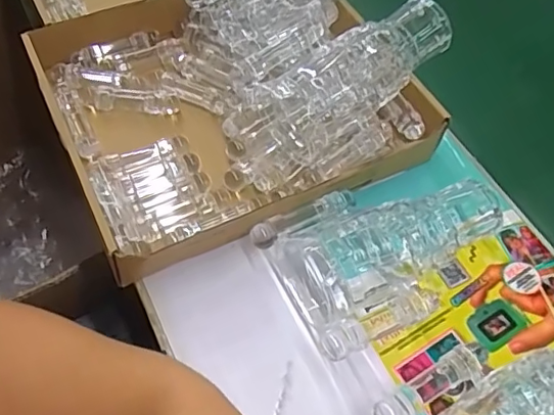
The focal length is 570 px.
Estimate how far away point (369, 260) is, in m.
0.43
